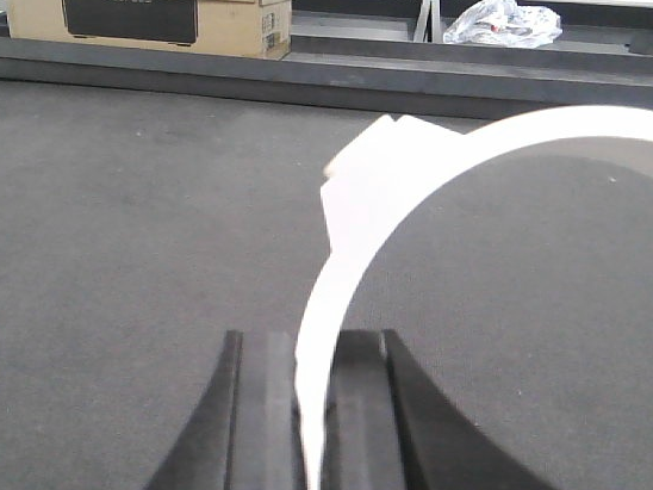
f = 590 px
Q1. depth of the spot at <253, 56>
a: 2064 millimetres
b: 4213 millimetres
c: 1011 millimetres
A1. c

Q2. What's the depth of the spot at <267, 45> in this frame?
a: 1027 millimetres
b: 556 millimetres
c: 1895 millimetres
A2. a

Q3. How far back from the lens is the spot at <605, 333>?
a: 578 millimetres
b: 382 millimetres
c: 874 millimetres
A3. a

